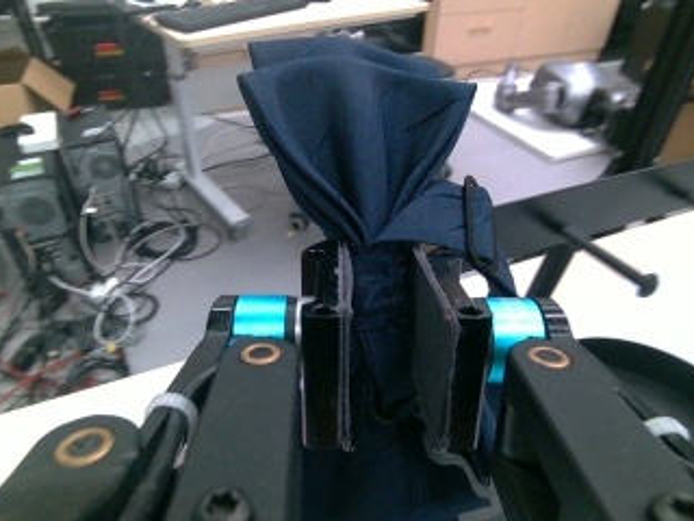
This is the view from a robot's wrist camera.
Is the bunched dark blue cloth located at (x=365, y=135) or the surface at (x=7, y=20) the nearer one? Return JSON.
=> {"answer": "bunched dark blue cloth located at (x=365, y=135)"}
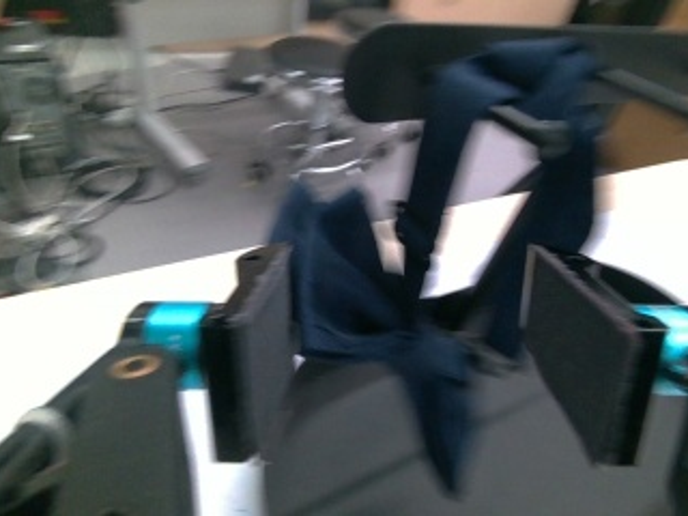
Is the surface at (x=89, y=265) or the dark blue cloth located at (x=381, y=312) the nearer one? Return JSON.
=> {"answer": "dark blue cloth located at (x=381, y=312)"}
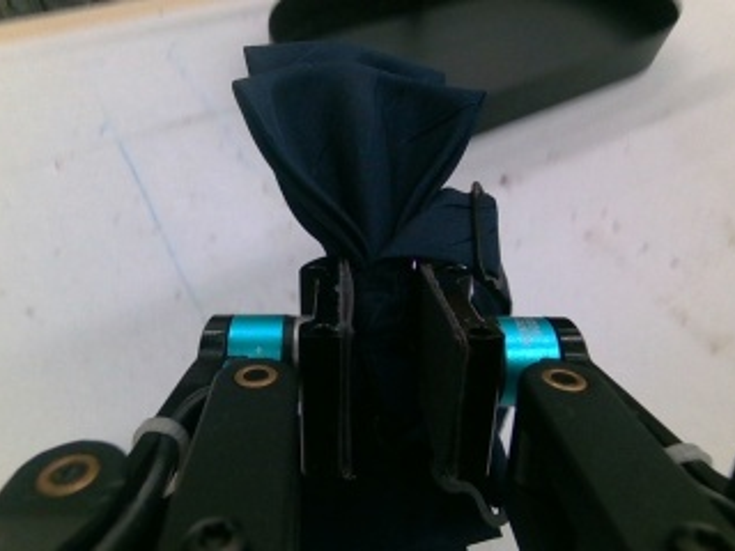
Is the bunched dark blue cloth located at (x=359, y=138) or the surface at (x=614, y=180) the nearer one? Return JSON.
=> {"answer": "bunched dark blue cloth located at (x=359, y=138)"}
